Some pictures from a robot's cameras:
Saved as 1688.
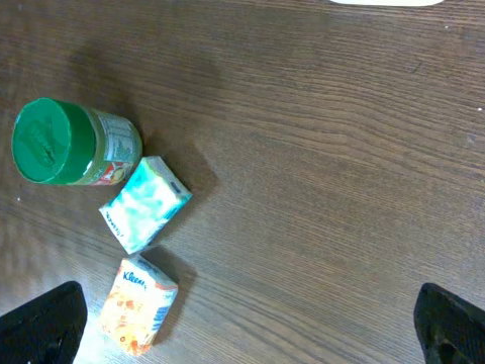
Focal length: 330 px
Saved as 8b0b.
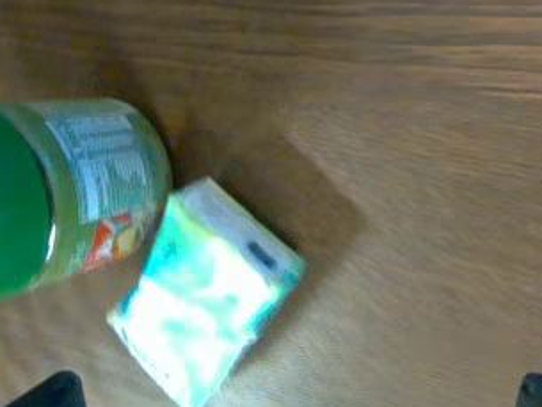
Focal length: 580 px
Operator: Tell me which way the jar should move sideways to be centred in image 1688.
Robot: right
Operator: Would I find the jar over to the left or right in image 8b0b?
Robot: left
